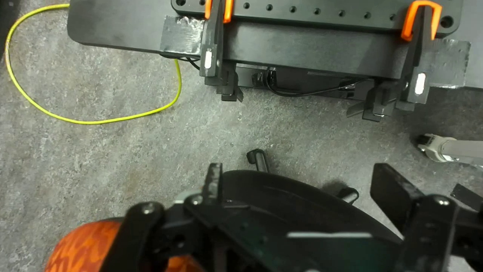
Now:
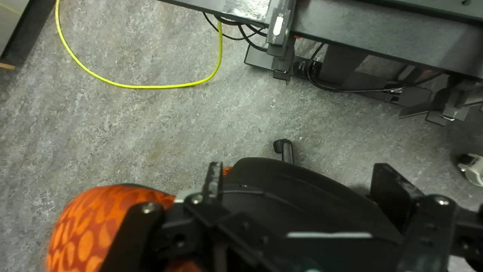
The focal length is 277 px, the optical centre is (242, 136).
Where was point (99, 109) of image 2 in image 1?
[67, 150]
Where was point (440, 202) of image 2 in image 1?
on the gripper
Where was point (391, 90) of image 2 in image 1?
[345, 87]
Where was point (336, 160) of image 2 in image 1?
[309, 160]
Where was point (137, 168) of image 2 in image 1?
[115, 203]
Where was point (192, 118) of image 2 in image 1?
[163, 143]
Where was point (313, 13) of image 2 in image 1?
[241, 41]
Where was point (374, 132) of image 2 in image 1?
[338, 128]
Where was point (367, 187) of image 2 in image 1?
[342, 182]
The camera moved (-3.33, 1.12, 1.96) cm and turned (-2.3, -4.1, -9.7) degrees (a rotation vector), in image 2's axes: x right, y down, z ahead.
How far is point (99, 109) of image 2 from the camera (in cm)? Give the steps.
Match in image 1: (67, 150)
Lens distortion: small
With the camera's turn undone = (67, 150) rotated by (2.3, 4.1, 9.7) degrees = (94, 112)
Disparity in x = 94 - 99 = -5 px, too small to triangulate
Depth by eye ~ 120.6 cm
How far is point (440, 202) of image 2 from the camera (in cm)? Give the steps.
Match in image 1: it moves with the camera, so can't triangulate
Depth by eye ~ 11.4 cm
